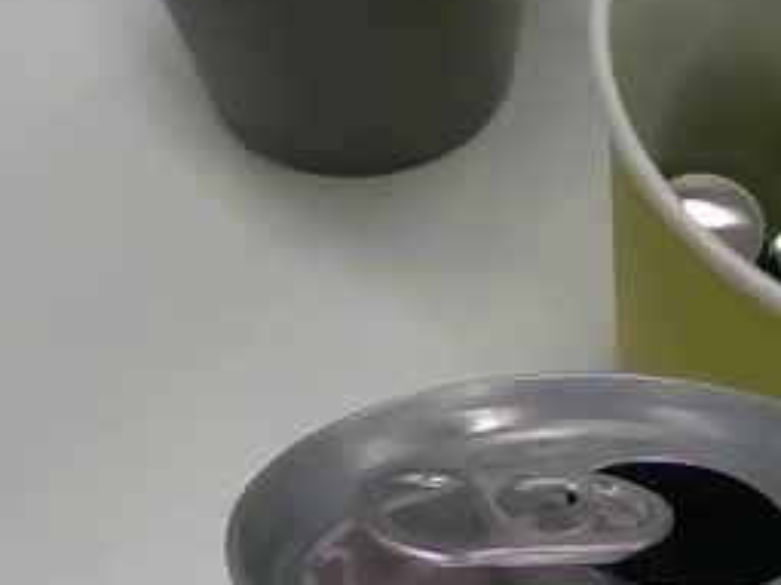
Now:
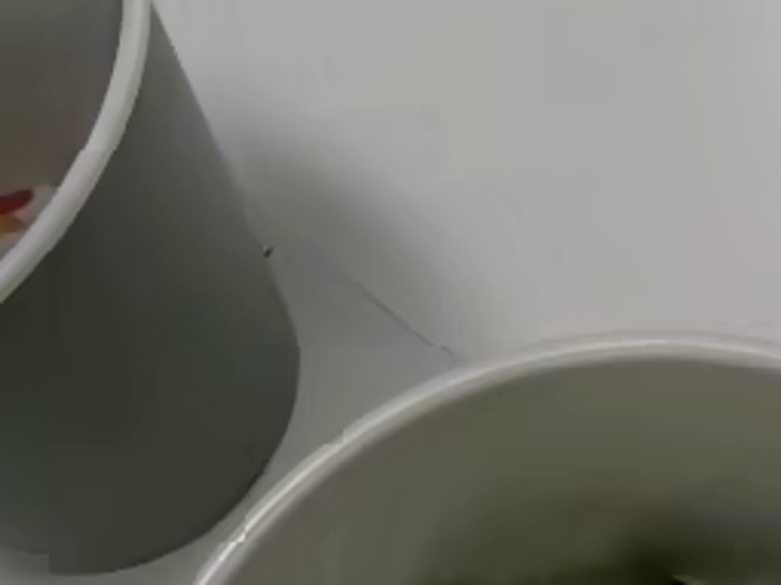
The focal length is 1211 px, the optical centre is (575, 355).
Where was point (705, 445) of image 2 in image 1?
out of view
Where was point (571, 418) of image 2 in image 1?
out of view
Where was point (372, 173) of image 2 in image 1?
out of view
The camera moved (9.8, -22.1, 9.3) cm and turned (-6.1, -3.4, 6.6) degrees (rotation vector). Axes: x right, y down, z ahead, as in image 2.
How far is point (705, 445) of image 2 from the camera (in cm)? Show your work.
Match in image 1: out of view, so can't triangulate
Depth by eye ≈ 27.9 cm
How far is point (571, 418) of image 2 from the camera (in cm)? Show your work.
Match in image 1: out of view, so can't triangulate
Depth by eye ≈ 26.7 cm
